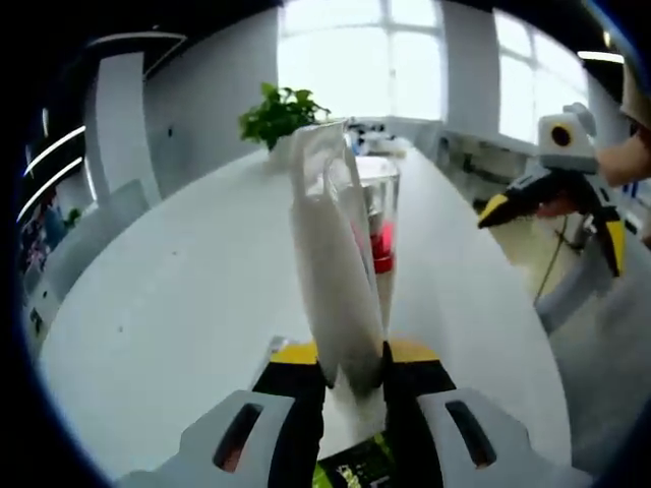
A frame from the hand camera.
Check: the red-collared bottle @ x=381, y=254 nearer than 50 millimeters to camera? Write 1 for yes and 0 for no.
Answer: 0
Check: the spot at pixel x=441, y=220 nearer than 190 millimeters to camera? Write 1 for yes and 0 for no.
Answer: 0
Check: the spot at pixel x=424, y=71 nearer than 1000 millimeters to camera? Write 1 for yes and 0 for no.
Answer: 0
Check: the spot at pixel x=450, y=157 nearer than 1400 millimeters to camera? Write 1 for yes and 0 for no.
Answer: 0
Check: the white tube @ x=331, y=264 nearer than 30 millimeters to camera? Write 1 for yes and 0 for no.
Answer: 0
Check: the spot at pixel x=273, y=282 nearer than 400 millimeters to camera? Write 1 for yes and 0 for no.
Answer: 1
